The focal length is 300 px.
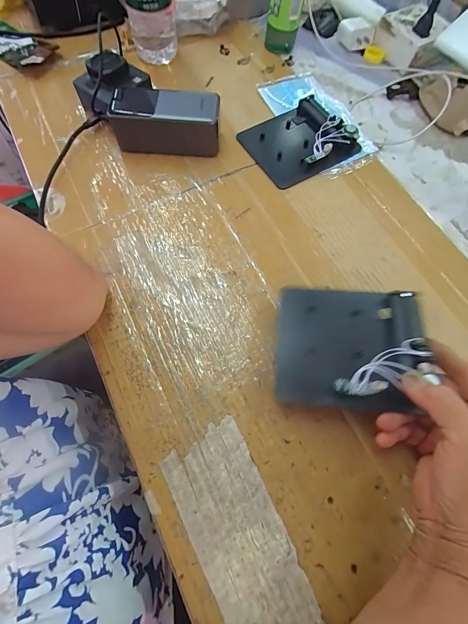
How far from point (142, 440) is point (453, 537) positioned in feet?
0.77

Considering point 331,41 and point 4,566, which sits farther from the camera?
point 331,41

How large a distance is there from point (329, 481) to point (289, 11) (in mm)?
605

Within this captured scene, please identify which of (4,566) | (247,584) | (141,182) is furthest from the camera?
(141,182)

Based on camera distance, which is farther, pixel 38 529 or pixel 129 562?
pixel 129 562

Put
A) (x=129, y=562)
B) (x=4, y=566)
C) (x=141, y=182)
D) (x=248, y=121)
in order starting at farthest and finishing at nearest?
(x=248, y=121)
(x=141, y=182)
(x=129, y=562)
(x=4, y=566)

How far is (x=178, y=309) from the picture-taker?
1.026ft

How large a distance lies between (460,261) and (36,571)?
48.2 centimetres

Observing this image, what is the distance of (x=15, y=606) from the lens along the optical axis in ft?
0.58

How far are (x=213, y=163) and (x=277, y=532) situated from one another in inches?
15.84

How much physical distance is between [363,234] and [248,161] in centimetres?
17.4

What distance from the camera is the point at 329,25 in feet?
1.65

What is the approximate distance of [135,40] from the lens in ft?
1.54

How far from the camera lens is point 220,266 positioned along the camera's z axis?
0.33 meters

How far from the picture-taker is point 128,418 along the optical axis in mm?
272

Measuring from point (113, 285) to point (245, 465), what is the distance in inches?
8.77

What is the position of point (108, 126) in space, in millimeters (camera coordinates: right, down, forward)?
(-171, -251, 406)

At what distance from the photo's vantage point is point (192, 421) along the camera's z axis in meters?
0.27

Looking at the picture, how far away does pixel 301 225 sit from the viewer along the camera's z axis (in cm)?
35.4

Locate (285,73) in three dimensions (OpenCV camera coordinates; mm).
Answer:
(80, -369, 463)

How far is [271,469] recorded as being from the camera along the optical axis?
0.26 meters

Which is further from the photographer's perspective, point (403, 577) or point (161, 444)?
point (161, 444)

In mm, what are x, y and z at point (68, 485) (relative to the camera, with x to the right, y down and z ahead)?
(-139, 145, 251)
